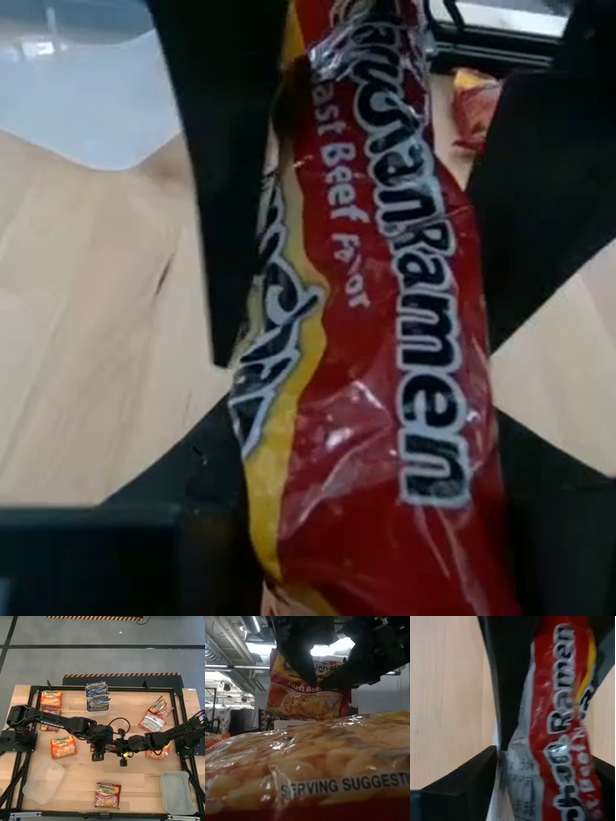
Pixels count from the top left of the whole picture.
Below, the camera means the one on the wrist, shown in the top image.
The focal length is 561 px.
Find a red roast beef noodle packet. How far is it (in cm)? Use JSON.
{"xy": [363, 343], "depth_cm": 7.3}
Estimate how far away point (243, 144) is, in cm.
8.7
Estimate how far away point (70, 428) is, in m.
0.225
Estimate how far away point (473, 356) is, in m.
0.071
